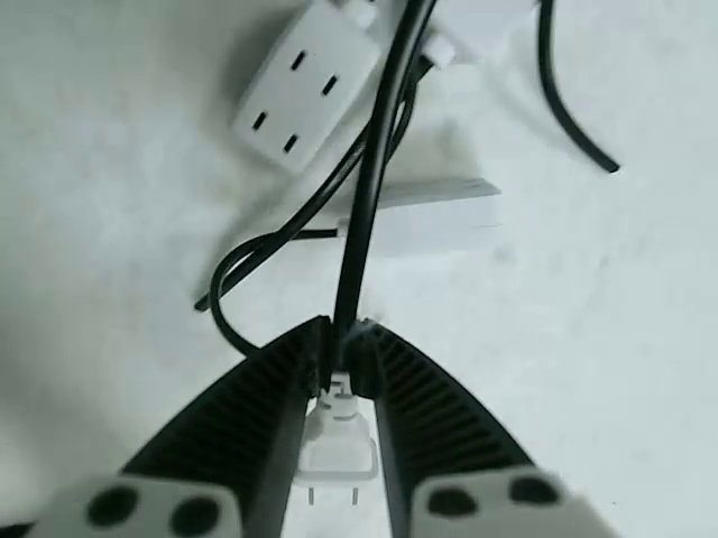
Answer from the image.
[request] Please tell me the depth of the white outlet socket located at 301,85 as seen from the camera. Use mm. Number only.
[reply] 170
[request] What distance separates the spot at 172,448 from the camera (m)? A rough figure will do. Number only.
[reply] 0.09
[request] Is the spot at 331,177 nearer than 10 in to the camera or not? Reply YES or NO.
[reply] YES
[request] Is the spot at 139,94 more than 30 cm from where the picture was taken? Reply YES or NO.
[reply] NO
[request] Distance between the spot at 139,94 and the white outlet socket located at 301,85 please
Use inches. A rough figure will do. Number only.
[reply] 2
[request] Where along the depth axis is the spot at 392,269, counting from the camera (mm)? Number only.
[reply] 203
